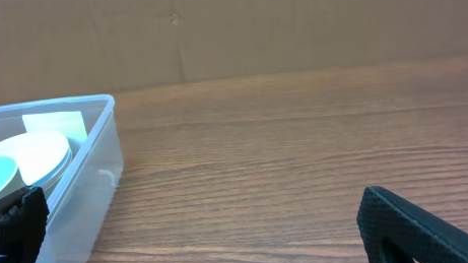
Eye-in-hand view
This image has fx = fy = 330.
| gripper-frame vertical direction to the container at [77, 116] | down |
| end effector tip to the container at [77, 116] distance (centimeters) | 36 |
